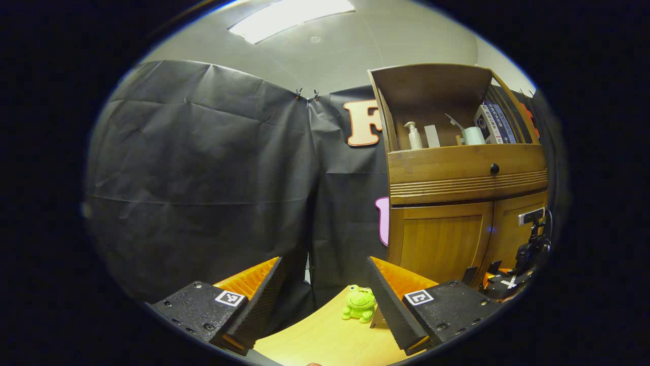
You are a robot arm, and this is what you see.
Depth estimate for the green frog toy at <359, 303>, please. Answer in cm. About 44.5 cm.
How far is the pump bottle at <413, 136> from me, looking through this camera, in cm? Looks like 57.7 cm.
what is distance of the spot at pixel <305, 206> to the camera
Answer in cm. The camera is 65.4 cm from the spot at pixel <305, 206>.
Which is nearer to the camera, would you say: the spot at pixel <454, 252> or the spot at pixel <367, 146>? It's the spot at pixel <454, 252>.
